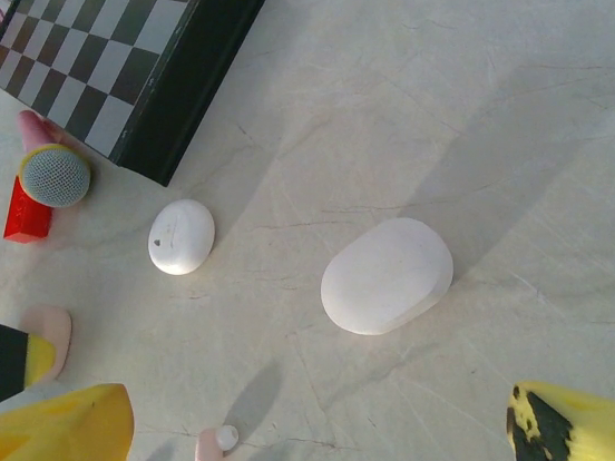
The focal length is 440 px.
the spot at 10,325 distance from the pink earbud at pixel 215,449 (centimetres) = 27.9
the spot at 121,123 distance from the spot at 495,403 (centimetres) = 28.2
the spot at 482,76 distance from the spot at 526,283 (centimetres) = 10.4
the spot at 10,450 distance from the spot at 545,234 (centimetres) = 18.7
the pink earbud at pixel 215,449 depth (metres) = 0.227
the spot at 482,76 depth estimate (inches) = 8.5
